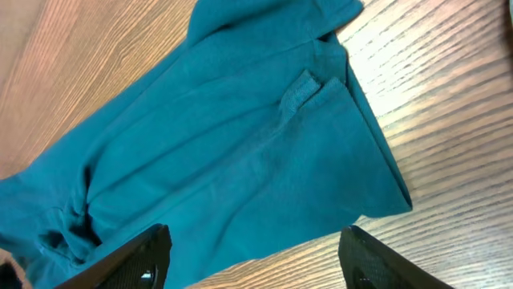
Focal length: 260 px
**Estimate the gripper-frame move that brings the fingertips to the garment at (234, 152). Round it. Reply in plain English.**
The fingertips will meet the garment at (234, 152) after a gripper-frame move of 2 centimeters to the left, 4 centimeters down and 16 centimeters forward.

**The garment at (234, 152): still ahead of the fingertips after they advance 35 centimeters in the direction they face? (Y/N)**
N

